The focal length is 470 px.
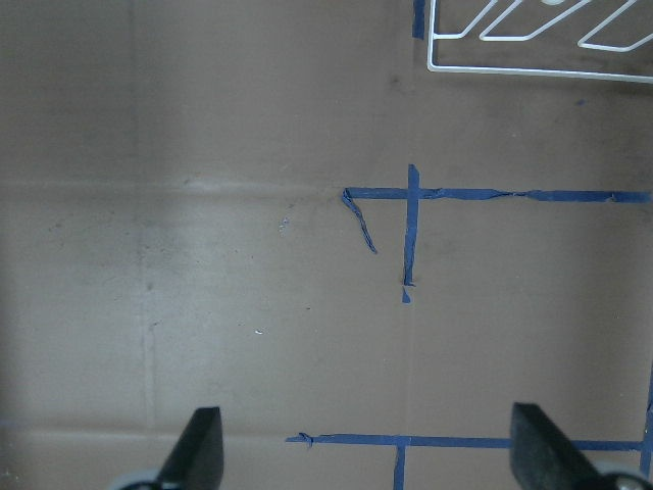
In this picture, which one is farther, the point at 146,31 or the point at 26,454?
the point at 26,454

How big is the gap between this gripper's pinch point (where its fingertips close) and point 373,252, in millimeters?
288

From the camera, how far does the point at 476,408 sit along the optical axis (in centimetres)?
46.1

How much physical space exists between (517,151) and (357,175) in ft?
0.475

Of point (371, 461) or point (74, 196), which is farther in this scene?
point (371, 461)

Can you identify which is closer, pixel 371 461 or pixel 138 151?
pixel 138 151

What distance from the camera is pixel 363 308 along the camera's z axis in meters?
0.450

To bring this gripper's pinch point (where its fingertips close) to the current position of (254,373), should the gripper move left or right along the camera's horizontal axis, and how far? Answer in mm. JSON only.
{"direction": "left", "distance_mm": 84}

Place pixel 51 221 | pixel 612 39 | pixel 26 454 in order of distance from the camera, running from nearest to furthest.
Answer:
pixel 612 39
pixel 51 221
pixel 26 454

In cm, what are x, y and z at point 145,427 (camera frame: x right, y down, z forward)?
(-18.3, 18.2, 47.2)

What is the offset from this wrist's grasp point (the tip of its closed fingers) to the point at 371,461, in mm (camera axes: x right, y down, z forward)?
(31, 158, 311)

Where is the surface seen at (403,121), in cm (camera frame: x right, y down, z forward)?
(6.7, -11.0, 42.5)

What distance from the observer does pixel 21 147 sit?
1.433 ft

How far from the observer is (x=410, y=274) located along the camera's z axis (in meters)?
0.444

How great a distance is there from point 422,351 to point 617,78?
29.9 centimetres

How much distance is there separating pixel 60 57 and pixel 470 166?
38.2 centimetres

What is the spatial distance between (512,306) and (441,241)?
92 millimetres

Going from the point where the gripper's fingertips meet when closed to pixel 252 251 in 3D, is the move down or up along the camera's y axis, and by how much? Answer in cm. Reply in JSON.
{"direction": "up", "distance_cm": 5.1}

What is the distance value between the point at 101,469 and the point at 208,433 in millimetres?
438

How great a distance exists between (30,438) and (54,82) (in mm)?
351

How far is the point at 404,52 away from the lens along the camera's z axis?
1.367 feet

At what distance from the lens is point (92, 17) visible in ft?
1.377

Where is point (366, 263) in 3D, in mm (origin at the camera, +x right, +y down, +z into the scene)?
(36, 18, 444)

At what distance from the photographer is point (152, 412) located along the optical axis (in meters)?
0.470

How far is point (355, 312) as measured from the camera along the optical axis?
0.450 meters

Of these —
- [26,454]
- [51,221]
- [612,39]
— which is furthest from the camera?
[26,454]

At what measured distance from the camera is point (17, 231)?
0.448 m
